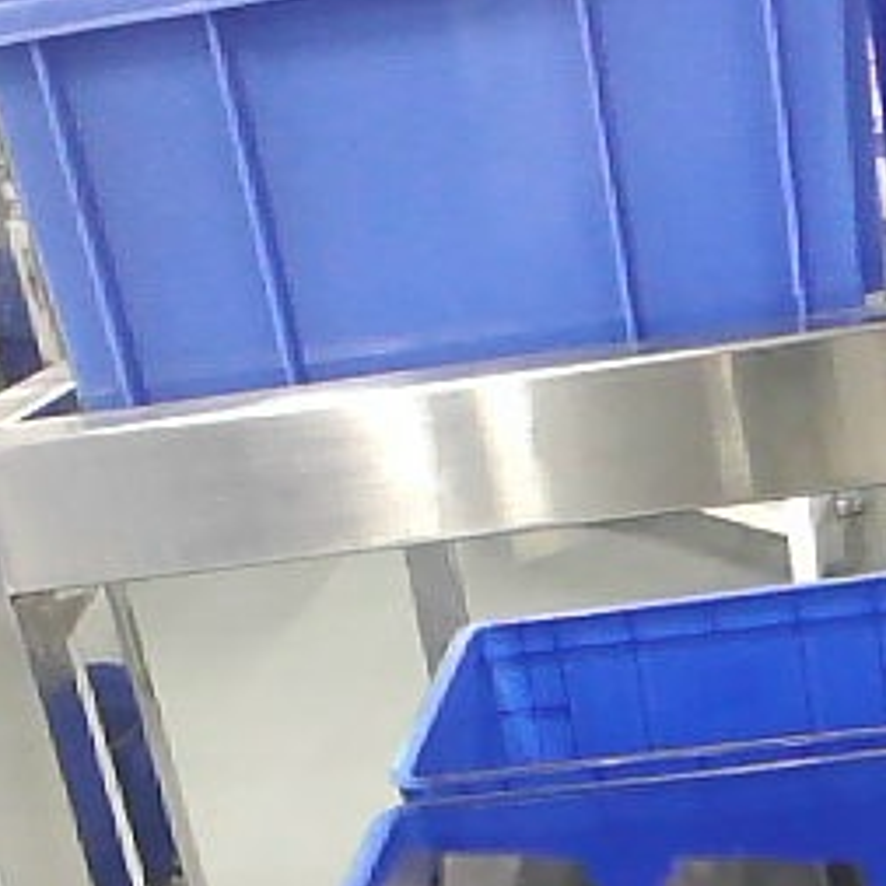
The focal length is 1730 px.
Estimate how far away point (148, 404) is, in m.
0.688
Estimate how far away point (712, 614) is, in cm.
138.5
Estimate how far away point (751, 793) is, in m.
1.103
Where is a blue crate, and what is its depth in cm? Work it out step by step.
Position in the image: (558, 127)
Edges: (36, 227), (861, 85)
Span in pixels = sqrt((861 - 36)^2 + (227 - 85)^2) = 837 px
Real span ≈ 31.3 cm
Depth = focal length * real span / span in pixels = 1730 * 31.3 / 837 = 64.7 cm
